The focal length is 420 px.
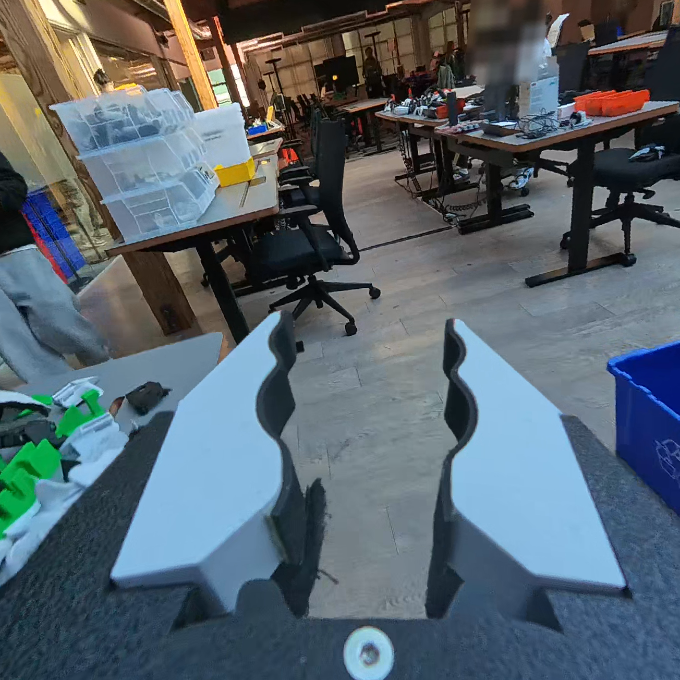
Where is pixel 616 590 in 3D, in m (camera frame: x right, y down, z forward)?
(0.040, 0.036, 0.056)

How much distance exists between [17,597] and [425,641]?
56 mm

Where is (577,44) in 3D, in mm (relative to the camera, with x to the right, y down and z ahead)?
(1839, -2262, 3258)

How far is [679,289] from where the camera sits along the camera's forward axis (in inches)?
75.54

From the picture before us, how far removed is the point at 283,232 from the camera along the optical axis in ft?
8.220

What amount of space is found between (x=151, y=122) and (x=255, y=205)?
48.2 centimetres

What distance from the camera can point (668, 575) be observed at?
0.057 m

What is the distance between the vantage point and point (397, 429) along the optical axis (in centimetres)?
160.6

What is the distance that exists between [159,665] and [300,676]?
0.054 feet

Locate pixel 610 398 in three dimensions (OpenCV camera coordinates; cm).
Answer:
(98.8, 21.3, 145.8)

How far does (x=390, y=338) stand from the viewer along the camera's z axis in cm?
218.2

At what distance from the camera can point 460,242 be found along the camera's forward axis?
120.20 inches

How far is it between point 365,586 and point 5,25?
2.825m

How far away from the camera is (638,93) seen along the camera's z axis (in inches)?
72.61

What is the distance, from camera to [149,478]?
77 millimetres

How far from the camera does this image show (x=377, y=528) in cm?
125.8
